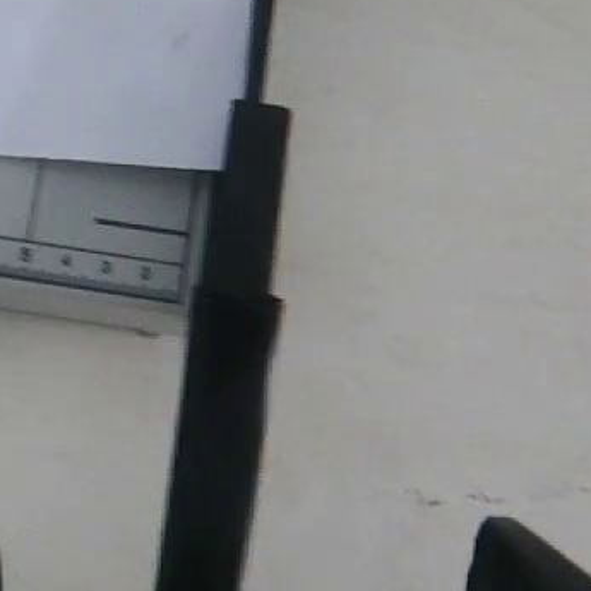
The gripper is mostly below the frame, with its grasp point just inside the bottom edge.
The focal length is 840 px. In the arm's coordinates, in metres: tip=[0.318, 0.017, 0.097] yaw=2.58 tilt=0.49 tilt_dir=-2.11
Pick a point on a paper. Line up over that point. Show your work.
Paper: at (67, 67)
Going straight down, the gripper lands at: (235, 549)
Error right in the picture ≈ -0.044 m
Error up in the picture ≈ 0.117 m
Picture right, in the arm's axes = (cos(yaw), sin(yaw)) = (cos(2.58), sin(2.58)) = (-0.846, 0.533)
Picture up, in the arm's axes = (-sin(yaw), cos(yaw)) = (-0.533, -0.846)
Move = error right × picture right + error up × picture up = -0.044 × (-0.846, 0.533) + 0.117 × (-0.533, -0.846) = (-0.025, -0.122) m
Goal = tip + move = (0.318, 0.017) + (-0.025, -0.122) = (0.293, -0.105) m
Length of the move = √((-0.025)² + (-0.122)²) = 0.125 m
Lined up already (within 0.02 m)? 0.125 ≥ 0.02, so no
